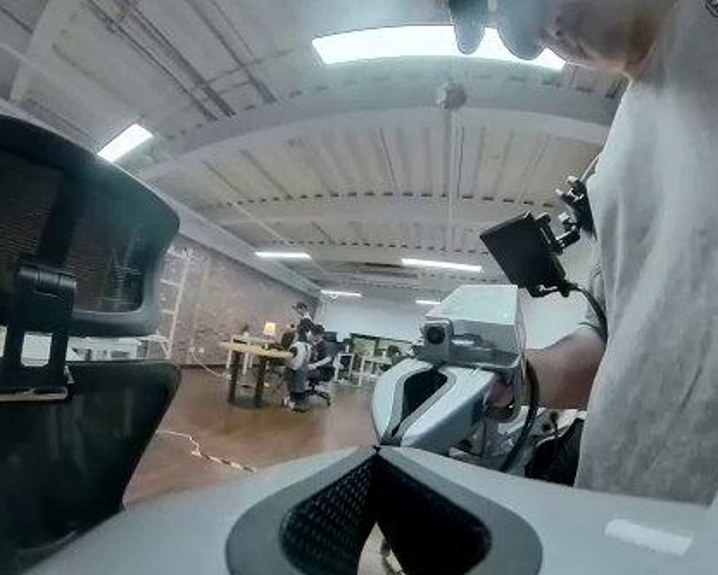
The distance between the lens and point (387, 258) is 198.5in.
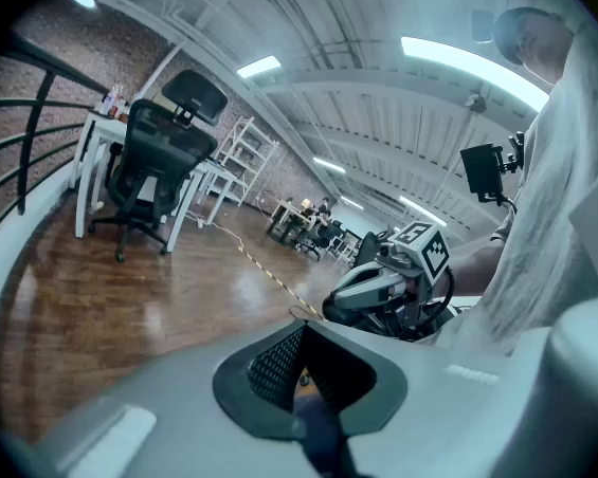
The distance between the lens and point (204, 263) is 55.2in.
